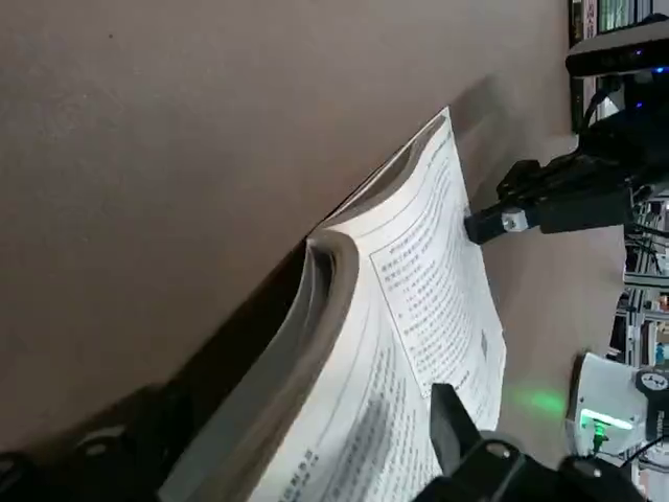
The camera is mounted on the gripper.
range to the spot at x=388, y=409 - 19 cm
the spot at x=147, y=458 ↔ the spot at x=381, y=29 distance - 24 cm
the spot at x=185, y=295 → the spot at x=240, y=95 length - 8 cm
deeper of the spot at x=19, y=385 and the spot at x=240, y=95 - the spot at x=240, y=95
dist the spot at x=388, y=409 to the spot at x=19, y=385 - 14 cm
the spot at x=381, y=29 z-depth - 24 cm
